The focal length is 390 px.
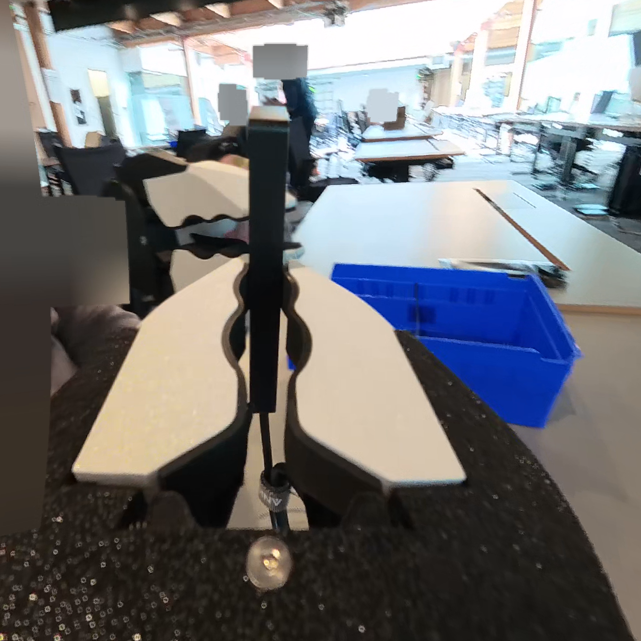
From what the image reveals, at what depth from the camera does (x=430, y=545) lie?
0.057 metres

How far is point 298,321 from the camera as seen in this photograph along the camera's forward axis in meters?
0.099

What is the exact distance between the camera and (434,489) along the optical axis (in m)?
0.068

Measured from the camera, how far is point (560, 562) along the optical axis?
6.2cm

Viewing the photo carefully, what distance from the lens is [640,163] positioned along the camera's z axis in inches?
140.86

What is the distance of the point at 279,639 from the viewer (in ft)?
0.151

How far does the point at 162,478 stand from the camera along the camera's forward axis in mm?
62

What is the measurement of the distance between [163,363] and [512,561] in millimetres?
67

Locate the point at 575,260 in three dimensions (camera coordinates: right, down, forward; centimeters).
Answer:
(49.9, -13.0, 87.8)

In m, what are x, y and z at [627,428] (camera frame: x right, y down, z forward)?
(0.310, 0.109, 0.475)

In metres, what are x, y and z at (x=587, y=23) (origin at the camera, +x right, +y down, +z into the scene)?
(3.250, -3.769, 5.207)

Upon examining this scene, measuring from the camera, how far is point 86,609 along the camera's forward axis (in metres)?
0.044

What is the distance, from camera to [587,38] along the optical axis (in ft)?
17.022
